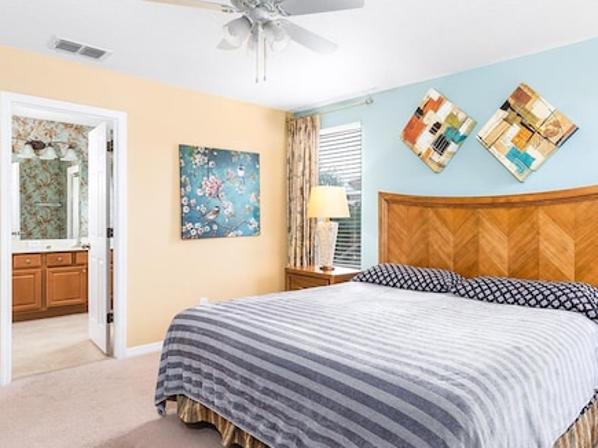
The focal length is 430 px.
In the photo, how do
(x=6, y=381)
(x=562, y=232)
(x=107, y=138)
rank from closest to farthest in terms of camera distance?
(x=562, y=232) < (x=6, y=381) < (x=107, y=138)

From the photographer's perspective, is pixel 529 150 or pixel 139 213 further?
pixel 139 213

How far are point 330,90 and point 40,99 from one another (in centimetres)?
248

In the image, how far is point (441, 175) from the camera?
12.5ft

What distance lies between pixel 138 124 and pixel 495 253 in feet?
11.1

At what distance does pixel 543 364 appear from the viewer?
1690 mm

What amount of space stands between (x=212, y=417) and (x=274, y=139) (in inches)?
136

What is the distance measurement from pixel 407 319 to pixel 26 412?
2.54 metres

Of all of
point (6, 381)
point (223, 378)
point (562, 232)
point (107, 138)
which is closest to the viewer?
point (223, 378)

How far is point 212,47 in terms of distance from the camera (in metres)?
3.41

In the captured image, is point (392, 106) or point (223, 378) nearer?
point (223, 378)

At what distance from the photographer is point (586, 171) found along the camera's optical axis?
114 inches

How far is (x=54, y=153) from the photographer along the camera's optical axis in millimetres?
6470

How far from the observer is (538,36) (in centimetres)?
291

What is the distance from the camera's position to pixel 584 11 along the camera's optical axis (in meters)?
2.54

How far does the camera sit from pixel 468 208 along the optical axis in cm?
353

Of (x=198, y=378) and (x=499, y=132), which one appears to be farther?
(x=499, y=132)

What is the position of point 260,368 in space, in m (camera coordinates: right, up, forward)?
(-0.17, -0.65, 1.95)

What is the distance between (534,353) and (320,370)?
90cm

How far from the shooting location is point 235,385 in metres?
2.09

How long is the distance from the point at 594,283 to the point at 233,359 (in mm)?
2468

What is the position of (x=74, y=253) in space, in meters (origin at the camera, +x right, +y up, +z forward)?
(-2.89, -0.40, 5.98)

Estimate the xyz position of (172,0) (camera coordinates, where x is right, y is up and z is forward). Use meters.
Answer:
(-0.58, 1.04, 2.11)
